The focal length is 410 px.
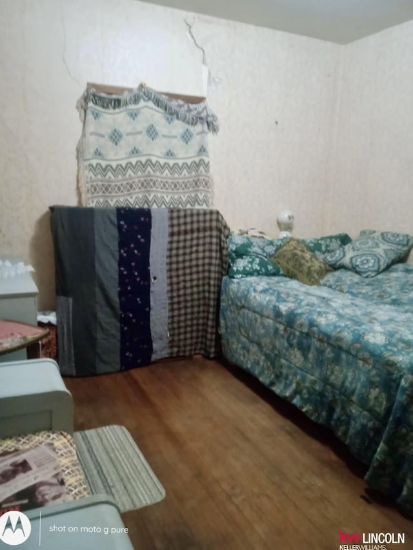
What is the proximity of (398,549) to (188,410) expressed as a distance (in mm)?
1202

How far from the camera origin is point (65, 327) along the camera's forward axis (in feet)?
8.82

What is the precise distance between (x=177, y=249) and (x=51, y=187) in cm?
94

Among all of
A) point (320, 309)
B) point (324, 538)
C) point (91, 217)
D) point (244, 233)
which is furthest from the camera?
point (244, 233)

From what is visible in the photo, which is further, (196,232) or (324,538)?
(196,232)

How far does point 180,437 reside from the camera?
211cm

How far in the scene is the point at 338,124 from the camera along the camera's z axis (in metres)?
3.67

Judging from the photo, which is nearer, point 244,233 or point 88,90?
point 88,90

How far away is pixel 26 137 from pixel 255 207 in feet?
5.92

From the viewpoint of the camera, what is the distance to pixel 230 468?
1.91 m

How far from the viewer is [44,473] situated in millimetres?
1093

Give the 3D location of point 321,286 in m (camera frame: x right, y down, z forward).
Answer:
(0.81, 0.08, 2.92)

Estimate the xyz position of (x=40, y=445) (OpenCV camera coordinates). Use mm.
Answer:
(-492, 509, 1230)

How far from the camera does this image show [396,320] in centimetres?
205

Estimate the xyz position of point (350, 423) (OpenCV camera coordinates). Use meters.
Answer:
(0.66, 0.68, 1.89)

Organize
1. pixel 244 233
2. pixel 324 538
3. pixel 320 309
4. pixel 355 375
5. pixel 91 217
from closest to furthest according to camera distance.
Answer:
pixel 324 538
pixel 355 375
pixel 320 309
pixel 91 217
pixel 244 233

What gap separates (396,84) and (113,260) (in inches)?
97.4

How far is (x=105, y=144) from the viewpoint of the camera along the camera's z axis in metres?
2.83

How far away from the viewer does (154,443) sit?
2057 mm

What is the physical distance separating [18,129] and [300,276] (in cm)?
214

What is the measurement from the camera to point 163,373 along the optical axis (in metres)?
2.83

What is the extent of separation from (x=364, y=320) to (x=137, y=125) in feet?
6.48
